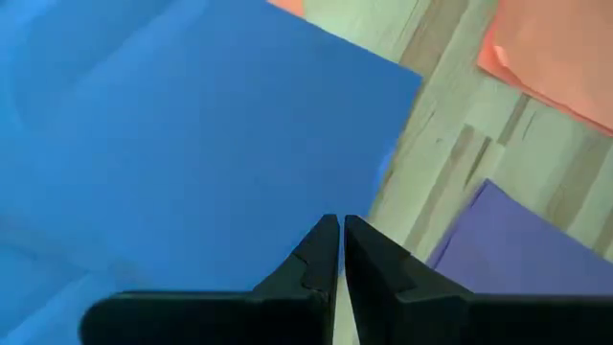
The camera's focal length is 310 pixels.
Pixel (x=176, y=194) closer than 98 mm to the lens? Answer yes or no.
Answer:
No
At what distance from the camera does pixel (x=250, y=119) appear (mm)?
Answer:
234 mm
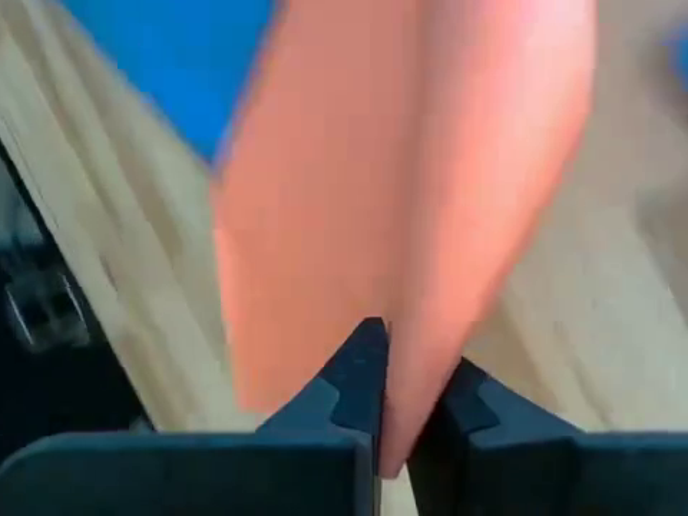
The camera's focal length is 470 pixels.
Pixel (x=101, y=333) closer than 590 mm to the lens? Answer yes or no.
Answer:
Yes
At what distance from the camera does pixel (x=596, y=260) appear (mm)?
Answer:
172 mm
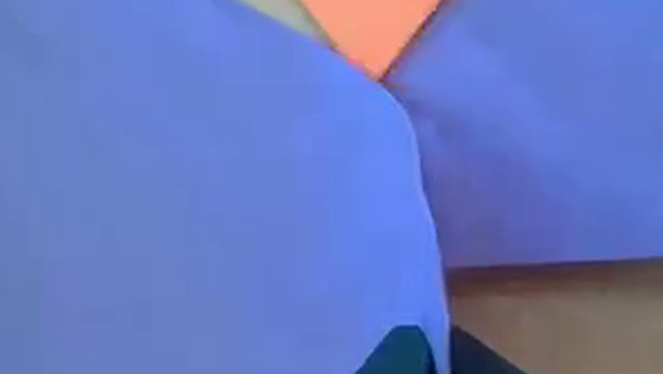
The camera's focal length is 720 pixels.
Pixel (x=181, y=161) closer than 80 mm to the lens? Answer yes or no.
Answer:
No
At what distance from the camera does pixel (x=390, y=36) appear (mm)?
Answer:
127 mm
